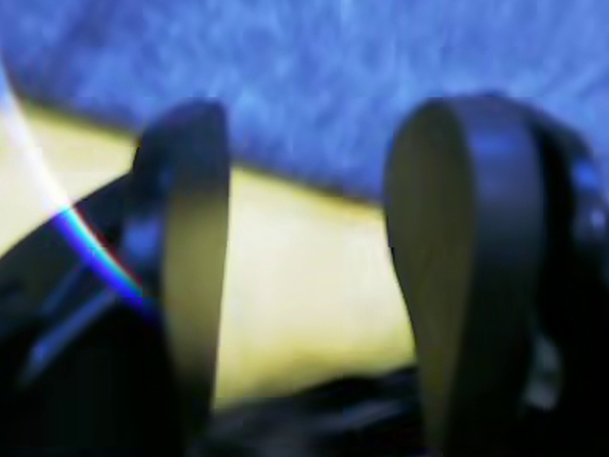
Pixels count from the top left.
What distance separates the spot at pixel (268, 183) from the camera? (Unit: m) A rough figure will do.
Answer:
approximately 0.17 m
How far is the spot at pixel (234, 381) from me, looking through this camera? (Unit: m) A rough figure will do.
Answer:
approximately 0.17 m
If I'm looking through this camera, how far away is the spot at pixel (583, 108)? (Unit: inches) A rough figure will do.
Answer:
approximately 8 in
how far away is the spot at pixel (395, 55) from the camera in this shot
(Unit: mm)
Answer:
approximately 185 mm
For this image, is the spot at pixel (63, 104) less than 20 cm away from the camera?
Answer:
yes
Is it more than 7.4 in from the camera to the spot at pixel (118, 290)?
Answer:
no
